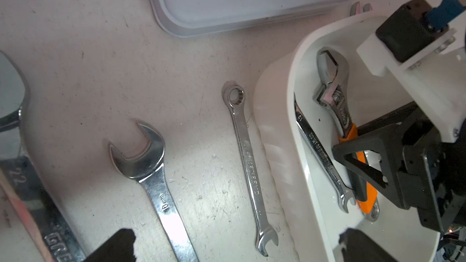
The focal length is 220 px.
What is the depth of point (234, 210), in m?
0.19
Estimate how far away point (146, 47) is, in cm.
15.9
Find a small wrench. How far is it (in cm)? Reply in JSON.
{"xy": [267, 233], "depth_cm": 20.6}
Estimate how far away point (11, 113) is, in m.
0.12
